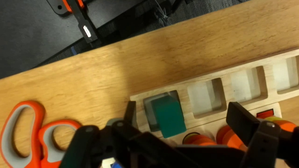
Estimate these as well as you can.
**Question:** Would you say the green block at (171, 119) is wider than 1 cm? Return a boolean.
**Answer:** True

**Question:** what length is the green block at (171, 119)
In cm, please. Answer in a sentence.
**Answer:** The estimate for the length of the green block at (171, 119) is 4.0 cm.

